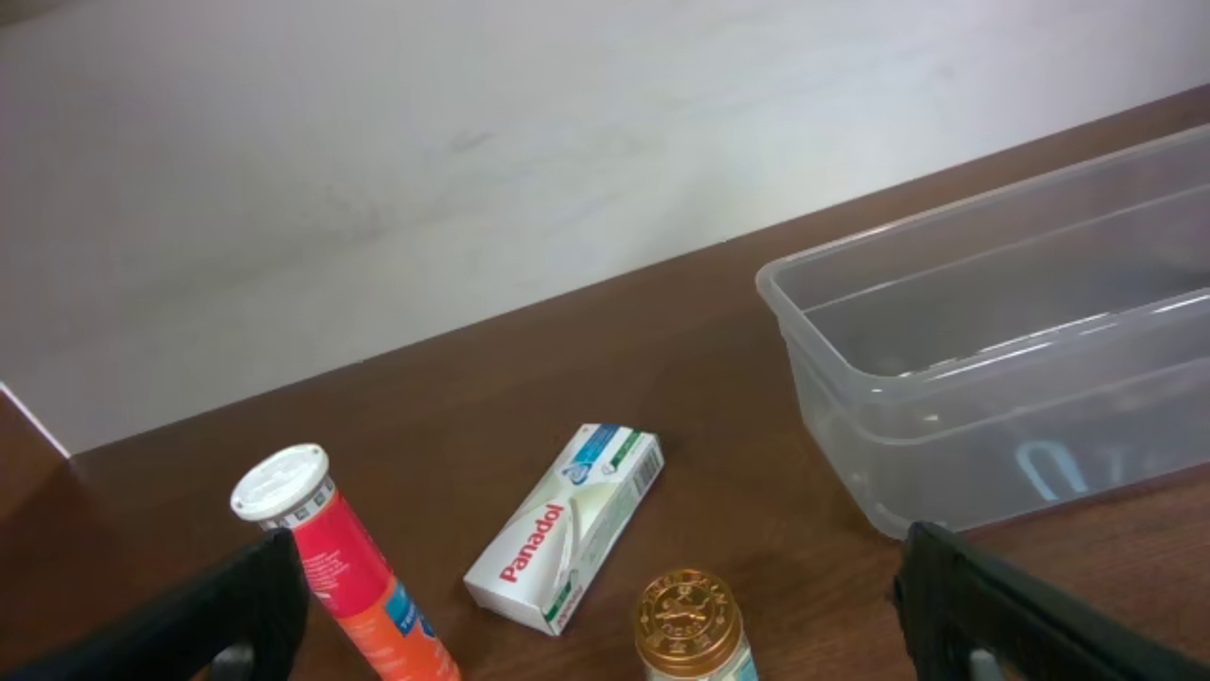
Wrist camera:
Q: From where this photo was taken, how far away is the small gold-capped jar near (691, 621)? Reply in plain English.
A: The distance between the lens and the small gold-capped jar near (691, 621) is 21.2cm.
Q: The white Panadol box near (568, 526): how wide? Reply in plain English.
A: The white Panadol box near (568, 526) is roughly 5.2cm across.
Q: What is the distance between the camera and the white Panadol box near (568, 526)? Reply in plain English.
A: In this image, the depth of the white Panadol box near (568, 526) is roughly 30.5cm.
Q: i need the depth for the white cap near (282, 483)
Reply in plain English.
A: From where the picture was taken, the white cap near (282, 483) is about 20.1cm away.
